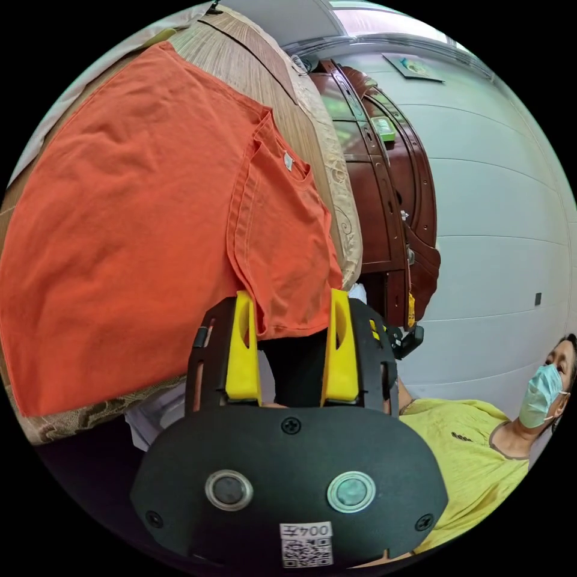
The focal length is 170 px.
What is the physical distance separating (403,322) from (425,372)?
25.46 inches

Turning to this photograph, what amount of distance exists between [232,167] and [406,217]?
1.052m

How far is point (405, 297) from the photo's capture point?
0.818 metres

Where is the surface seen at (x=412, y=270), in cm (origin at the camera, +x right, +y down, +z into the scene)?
(74.1, -14.3, 87.5)

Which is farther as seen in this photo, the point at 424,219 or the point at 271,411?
the point at 424,219

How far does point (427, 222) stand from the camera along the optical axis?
0.775 meters

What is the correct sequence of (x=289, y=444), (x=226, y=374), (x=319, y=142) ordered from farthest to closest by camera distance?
(x=319, y=142), (x=226, y=374), (x=289, y=444)

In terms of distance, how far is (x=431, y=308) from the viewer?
90.3cm

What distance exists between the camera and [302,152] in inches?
16.21

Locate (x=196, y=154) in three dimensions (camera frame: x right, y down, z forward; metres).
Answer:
(-0.085, -0.125, 0.108)

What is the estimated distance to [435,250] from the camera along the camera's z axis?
781mm

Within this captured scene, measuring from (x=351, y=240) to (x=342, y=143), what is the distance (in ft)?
1.985

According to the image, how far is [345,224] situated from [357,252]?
143 mm

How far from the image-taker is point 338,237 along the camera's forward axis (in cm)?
65.8

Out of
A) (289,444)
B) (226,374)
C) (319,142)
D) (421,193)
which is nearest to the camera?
(289,444)

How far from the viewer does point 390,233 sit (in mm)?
768

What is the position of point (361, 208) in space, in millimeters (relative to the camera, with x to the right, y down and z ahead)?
(367, -439, 767)

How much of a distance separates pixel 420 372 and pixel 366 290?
89.0 cm

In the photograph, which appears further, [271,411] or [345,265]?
[345,265]

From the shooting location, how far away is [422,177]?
2.344 ft

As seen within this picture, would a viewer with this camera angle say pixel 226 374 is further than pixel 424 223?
No

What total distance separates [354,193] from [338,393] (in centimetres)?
94.8

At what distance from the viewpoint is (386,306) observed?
0.856 m
